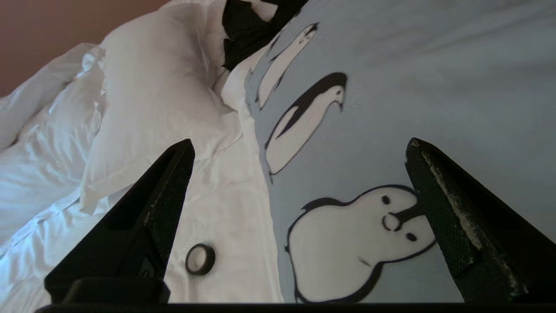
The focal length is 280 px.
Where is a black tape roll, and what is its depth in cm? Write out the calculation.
Pixel: (200, 259)
Edge pixels: (195, 274), (205, 245)
Span in the image = sqrt((205 - 195)^2 + (274 - 245)^2) = 31 px
True span ≈ 5.1 cm
Depth = focal length * true span / span in the image = 280 * 5.1 / 31 = 46.1 cm
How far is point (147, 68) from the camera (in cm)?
77.4
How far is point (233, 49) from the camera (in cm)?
90.3
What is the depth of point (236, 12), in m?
0.920
